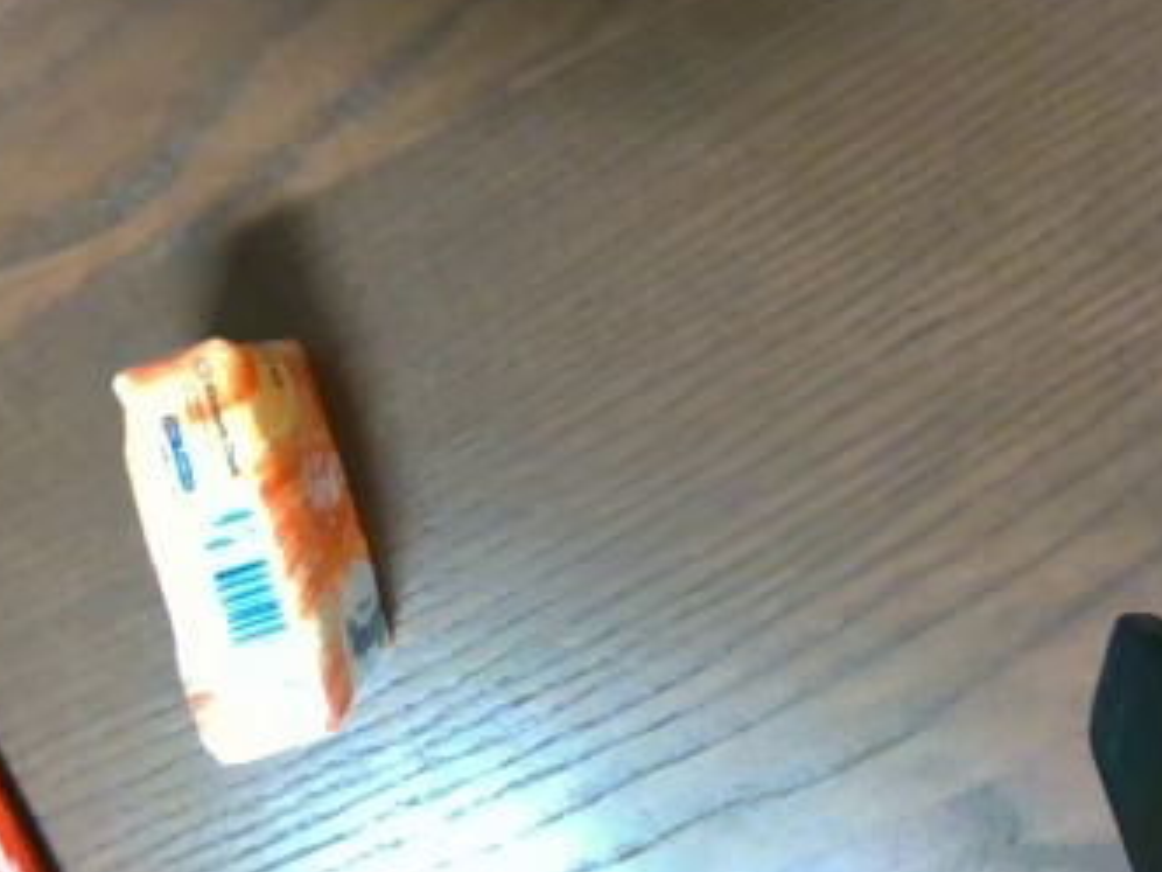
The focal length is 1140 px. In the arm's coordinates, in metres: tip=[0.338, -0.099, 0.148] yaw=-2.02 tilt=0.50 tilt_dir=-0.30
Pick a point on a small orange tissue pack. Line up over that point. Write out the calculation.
Small orange tissue pack: at (253, 537)
Spot straight below the gripper: (558, 524)
Error right in the picture ≈ -0.053 m
Error up in the picture ≈ 0.002 m
Picture right, in the arm's axes = (cos(yaw), sin(yaw)) = (cos(-2.02), sin(-2.02)) = (-0.434, -0.901)
Picture up, in the arm's axes = (-sin(yaw), cos(yaw)) = (0.901, -0.434)
Move = error right × picture right + error up × picture up = -0.053 × (-0.434, -0.901) + 0.002 × (0.901, -0.434) = (0.025, 0.047) m
New position = tip + move = (0.338, -0.099) + (0.025, 0.047) = (0.363, -0.052) m
Length of the move = √(0.025² + 0.047²) = 0.053 m
Lined up before moving (within 0.02 m)? 0.053 ≥ 0.02, so no
